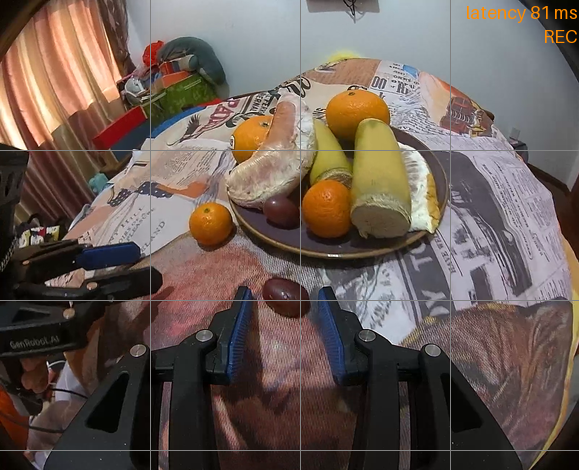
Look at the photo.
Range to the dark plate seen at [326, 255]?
0.128 meters

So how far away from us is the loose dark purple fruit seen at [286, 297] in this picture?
0.117 meters

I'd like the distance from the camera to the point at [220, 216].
0.157 meters

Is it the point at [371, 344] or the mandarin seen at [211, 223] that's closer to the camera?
the point at [371, 344]

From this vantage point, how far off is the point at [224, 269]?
0.149 meters

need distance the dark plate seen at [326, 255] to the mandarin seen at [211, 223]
0.083 meters

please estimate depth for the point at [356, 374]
0.064 meters

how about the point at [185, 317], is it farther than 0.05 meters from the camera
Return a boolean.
true

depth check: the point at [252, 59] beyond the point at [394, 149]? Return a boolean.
true

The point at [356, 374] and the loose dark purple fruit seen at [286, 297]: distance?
0.060 meters

